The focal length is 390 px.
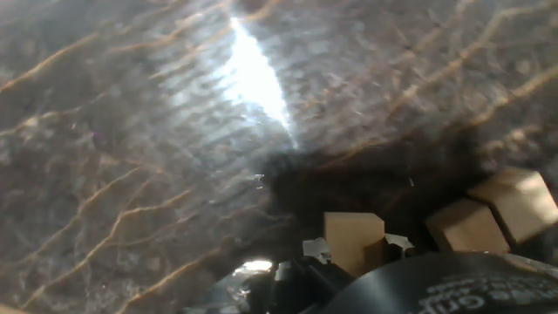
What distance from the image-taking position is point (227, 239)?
24.7cm

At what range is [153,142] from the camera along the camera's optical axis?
239 millimetres

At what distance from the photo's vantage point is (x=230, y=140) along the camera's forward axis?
0.791 ft

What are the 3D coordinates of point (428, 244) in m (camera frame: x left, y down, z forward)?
(-0.092, 0.054, 0.254)

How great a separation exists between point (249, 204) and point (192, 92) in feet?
0.251

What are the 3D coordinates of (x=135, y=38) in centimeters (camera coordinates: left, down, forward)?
(8.7, -7.1, 23.2)

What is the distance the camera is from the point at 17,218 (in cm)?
23.9

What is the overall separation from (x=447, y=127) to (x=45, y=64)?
0.245 meters

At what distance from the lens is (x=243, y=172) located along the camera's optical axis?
243 mm

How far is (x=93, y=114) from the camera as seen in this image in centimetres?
23.6

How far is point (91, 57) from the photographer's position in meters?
0.232

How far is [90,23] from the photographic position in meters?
0.230

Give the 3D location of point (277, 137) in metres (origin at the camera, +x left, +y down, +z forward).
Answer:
(0.004, -0.014, 0.242)

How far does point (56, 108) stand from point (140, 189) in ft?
0.223

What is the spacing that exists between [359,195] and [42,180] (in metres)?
0.193

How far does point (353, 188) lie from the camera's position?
0.248 meters

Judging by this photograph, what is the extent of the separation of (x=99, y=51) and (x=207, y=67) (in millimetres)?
63
